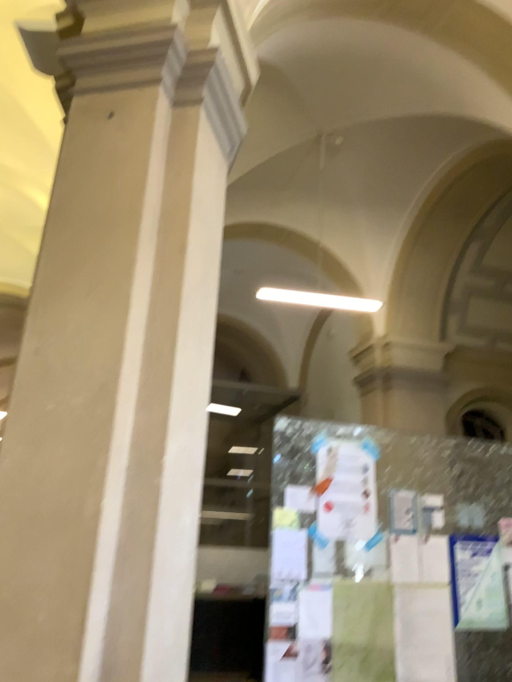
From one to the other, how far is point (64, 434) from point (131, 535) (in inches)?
21.2

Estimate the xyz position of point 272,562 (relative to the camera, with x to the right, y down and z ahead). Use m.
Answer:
(0.09, 1.41, 3.61)

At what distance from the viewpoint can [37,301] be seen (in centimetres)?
284

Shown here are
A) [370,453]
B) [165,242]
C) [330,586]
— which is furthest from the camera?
[370,453]

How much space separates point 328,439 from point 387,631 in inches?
49.0

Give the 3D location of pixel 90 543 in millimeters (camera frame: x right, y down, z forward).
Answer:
(-682, 838, 2342)

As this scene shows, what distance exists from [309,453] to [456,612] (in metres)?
1.43

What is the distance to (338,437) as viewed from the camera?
155 inches

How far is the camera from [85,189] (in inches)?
120

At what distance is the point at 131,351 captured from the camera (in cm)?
277

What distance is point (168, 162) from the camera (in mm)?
3170

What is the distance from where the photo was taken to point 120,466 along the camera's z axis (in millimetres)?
2586

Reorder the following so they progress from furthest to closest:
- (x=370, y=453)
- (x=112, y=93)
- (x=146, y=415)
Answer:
(x=370, y=453) → (x=112, y=93) → (x=146, y=415)

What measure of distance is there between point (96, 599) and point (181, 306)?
4.62 ft

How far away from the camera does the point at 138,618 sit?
242 centimetres

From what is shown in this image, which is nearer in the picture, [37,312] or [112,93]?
[37,312]

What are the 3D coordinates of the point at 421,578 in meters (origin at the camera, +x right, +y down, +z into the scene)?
(1.09, 1.59, 3.80)

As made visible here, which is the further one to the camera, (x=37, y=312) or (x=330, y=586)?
(x=330, y=586)

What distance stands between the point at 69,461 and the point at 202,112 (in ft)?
7.16

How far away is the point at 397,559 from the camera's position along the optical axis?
12.5 feet

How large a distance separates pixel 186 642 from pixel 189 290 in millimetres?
1744

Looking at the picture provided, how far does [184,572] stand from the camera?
9.14ft

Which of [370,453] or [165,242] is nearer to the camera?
[165,242]
